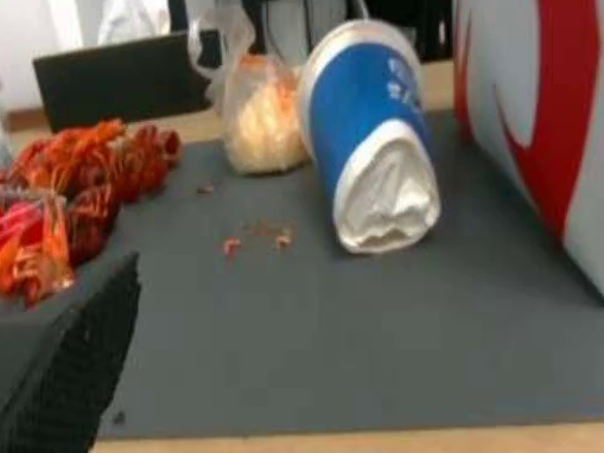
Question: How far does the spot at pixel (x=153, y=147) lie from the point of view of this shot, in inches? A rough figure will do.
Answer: 21

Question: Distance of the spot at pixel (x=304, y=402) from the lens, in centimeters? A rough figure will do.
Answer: 23

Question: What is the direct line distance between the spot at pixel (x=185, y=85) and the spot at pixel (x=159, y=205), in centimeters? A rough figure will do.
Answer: 32

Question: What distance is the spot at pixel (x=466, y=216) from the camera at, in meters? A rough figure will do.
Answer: 0.34

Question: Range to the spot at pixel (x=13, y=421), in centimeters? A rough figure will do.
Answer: 8

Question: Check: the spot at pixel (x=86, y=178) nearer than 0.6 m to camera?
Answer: yep

